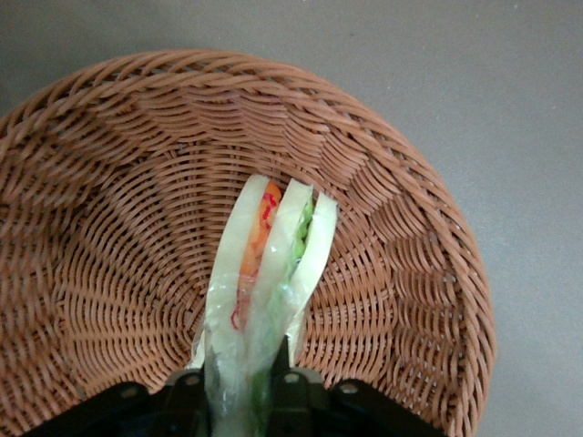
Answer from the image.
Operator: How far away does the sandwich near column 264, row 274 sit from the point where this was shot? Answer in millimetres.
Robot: 160 mm, roughly.
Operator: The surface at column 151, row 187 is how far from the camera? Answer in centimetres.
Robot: Estimated at 20.7 cm.
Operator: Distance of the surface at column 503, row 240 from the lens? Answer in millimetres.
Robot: 214 mm.
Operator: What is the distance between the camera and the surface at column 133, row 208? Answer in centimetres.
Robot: The surface at column 133, row 208 sits about 20.8 cm away.
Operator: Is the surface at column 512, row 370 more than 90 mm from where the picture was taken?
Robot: Yes
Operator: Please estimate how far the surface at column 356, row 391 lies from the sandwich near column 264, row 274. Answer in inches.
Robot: Close to 2.7 in.
